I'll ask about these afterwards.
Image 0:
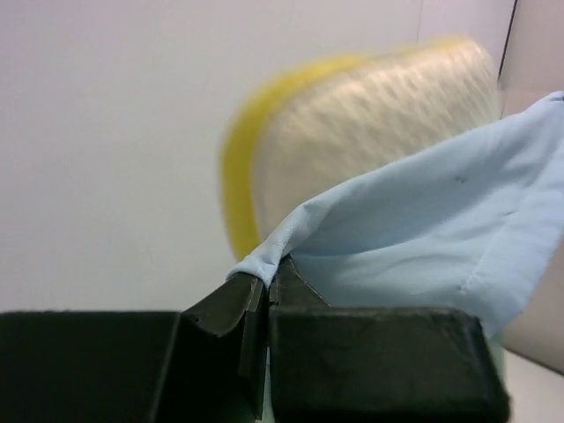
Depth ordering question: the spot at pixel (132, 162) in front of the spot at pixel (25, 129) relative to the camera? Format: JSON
{"answer": false}

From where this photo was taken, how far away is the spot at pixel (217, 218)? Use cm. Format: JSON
{"answer_cm": 62.0}

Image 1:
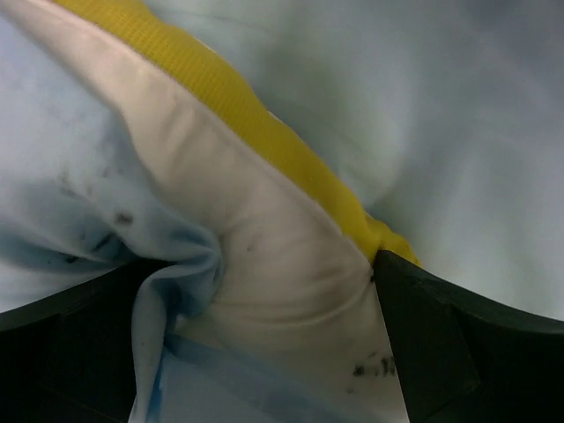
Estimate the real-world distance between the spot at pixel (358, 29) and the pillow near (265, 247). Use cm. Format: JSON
{"answer_cm": 8.6}

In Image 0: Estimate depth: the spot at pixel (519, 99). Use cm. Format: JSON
{"answer_cm": 170.2}

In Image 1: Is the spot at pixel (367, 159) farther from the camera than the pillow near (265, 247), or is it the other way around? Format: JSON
{"answer": "spot at pixel (367, 159)"}

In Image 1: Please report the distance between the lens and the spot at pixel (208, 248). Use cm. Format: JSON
{"answer_cm": 10.6}

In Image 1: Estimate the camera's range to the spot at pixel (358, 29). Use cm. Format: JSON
{"answer_cm": 12.4}

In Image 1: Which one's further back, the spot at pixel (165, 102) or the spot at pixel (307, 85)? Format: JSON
{"answer": "spot at pixel (307, 85)"}

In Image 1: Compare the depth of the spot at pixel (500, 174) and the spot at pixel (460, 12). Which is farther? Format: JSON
{"answer": "spot at pixel (500, 174)"}

